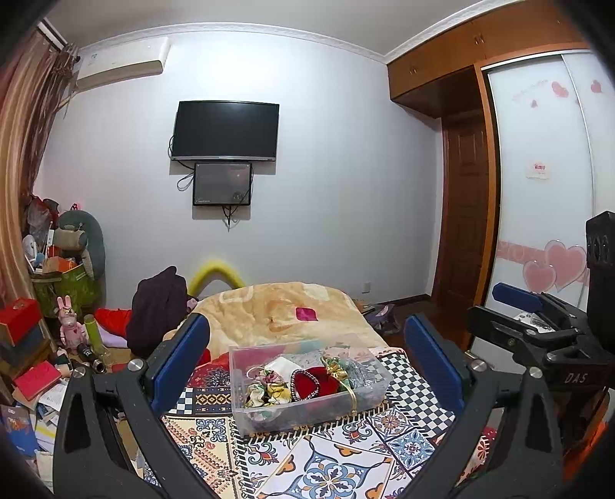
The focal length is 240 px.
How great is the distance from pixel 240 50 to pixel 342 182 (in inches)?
55.37

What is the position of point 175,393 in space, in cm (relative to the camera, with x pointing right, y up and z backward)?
(-5.3, -5.8, -6.9)

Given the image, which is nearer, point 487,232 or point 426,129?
point 487,232

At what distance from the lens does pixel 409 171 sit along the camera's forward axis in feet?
6.678

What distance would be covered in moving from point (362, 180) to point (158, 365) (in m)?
1.976

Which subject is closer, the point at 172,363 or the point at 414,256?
the point at 172,363

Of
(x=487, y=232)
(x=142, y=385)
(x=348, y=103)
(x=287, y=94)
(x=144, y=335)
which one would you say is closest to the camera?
(x=142, y=385)

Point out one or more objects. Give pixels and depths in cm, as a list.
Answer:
- red heart-shaped pouch (315, 383): 34.0 cm

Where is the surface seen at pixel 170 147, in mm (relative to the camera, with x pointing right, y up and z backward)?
(-953, 694, -1337)

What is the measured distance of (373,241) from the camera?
2032mm

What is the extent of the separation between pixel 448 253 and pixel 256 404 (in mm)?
2374

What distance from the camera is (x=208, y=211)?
152.7cm

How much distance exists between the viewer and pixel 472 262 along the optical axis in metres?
1.803

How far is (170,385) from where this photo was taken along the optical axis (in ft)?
0.223

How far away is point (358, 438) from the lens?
27.3 centimetres

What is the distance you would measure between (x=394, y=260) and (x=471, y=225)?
33.09 inches

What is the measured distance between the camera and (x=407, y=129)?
195.5 centimetres

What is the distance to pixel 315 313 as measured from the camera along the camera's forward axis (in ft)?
3.107
